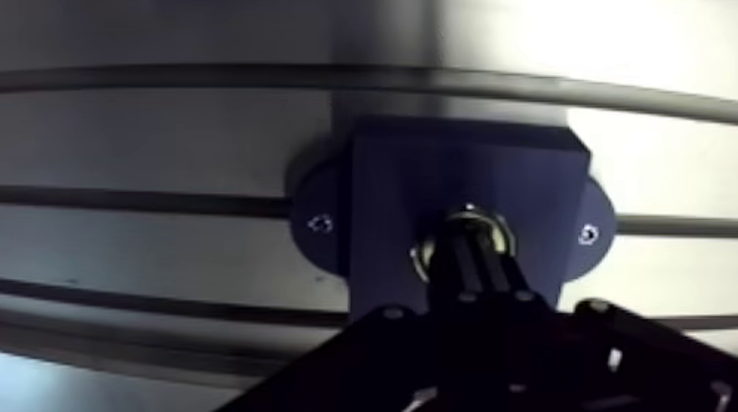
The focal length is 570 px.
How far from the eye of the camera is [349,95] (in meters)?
0.19

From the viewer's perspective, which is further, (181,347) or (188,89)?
(181,347)

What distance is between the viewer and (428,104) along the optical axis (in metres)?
0.19

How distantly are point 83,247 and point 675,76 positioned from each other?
24.1 centimetres

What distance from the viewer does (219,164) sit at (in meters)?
0.20

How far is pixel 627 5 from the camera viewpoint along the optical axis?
0.549 feet

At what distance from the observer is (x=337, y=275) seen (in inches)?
7.99

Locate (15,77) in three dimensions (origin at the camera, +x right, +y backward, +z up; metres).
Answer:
(-0.139, -0.189, 0.051)

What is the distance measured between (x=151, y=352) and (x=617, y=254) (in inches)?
8.11

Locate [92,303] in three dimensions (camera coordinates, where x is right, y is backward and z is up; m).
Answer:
(-0.126, -0.235, -0.045)

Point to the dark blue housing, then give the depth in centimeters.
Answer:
(388, 185), 17.4 centimeters

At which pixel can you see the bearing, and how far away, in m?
[462,228], 0.176 m

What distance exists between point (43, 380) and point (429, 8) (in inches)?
9.75

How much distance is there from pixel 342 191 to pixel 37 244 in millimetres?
142

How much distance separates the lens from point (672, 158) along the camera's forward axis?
0.19 m

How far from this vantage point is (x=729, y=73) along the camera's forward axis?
17.5 centimetres

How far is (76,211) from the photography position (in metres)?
0.21

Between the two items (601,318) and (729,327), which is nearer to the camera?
(601,318)

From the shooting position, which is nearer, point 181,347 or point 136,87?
point 136,87
